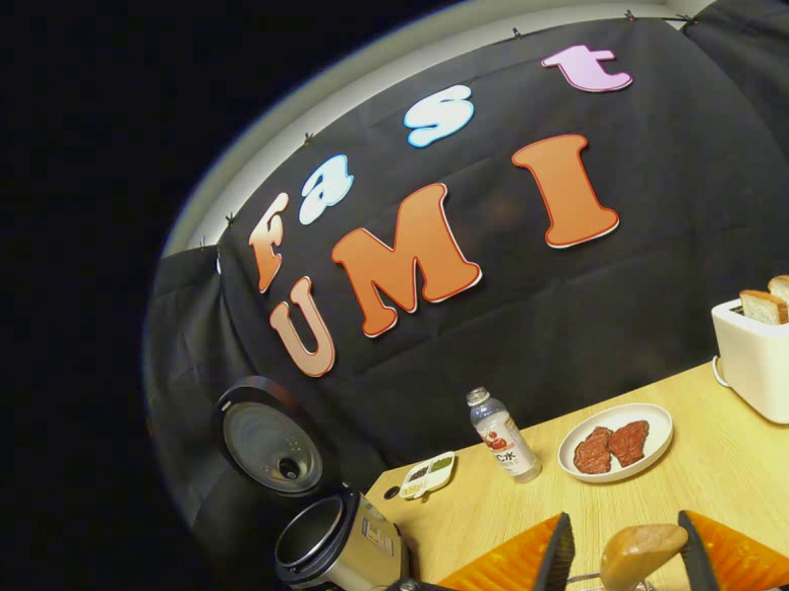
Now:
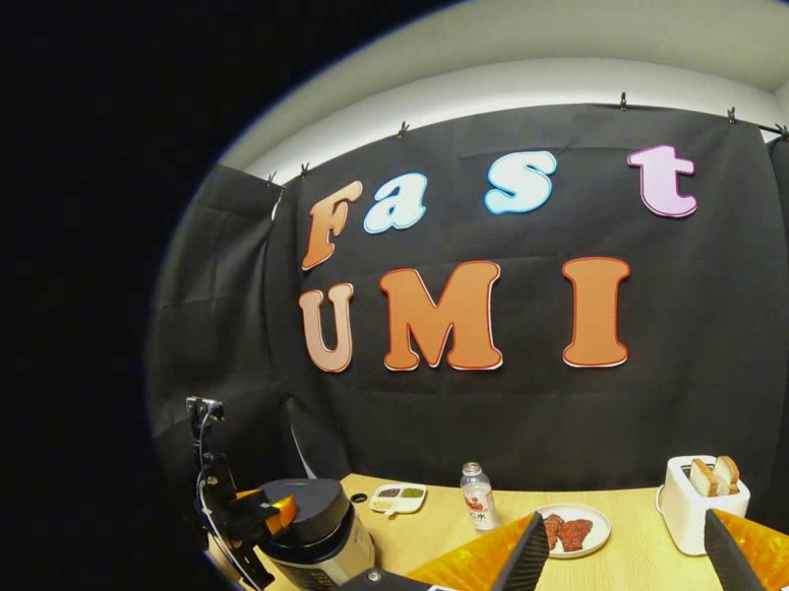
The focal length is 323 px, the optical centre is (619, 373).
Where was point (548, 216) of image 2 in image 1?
[479, 126]
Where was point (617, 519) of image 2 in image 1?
[677, 408]
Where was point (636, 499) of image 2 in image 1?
[692, 379]
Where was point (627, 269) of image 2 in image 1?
[583, 140]
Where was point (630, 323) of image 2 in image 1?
[608, 186]
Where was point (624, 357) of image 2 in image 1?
[616, 221]
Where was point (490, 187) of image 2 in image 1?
[410, 130]
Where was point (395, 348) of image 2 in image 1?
[369, 313]
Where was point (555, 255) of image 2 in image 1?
[500, 153]
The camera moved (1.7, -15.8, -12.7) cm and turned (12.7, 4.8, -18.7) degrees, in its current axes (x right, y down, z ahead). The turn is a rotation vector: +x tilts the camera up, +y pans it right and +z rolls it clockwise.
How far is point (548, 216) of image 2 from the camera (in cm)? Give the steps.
Same point in image 1: (479, 126)
Lens distortion: too large to triangulate
Depth: about 71.6 cm
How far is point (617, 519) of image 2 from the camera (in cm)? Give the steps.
Same point in image 1: (677, 408)
Lens distortion: too large to triangulate
Depth: about 66.7 cm
